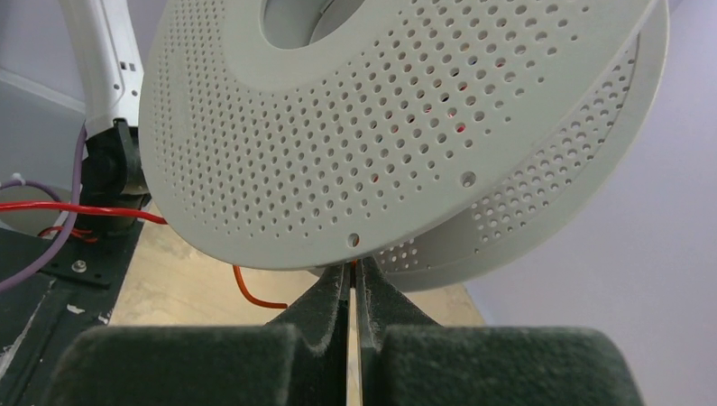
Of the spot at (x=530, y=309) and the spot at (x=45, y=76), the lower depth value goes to the spot at (x=45, y=76).
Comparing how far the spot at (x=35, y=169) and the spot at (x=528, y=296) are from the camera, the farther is the spot at (x=528, y=296).
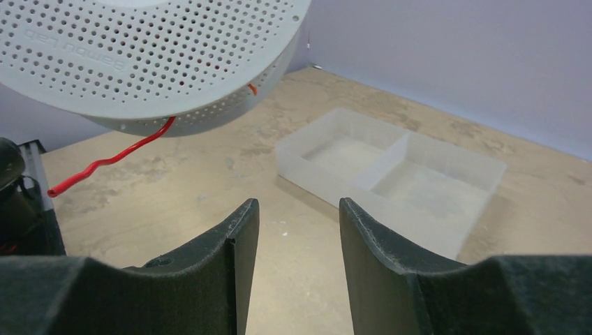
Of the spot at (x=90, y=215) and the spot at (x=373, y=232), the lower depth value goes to the spot at (x=373, y=232).
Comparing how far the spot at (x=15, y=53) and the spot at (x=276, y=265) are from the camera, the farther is the spot at (x=276, y=265).
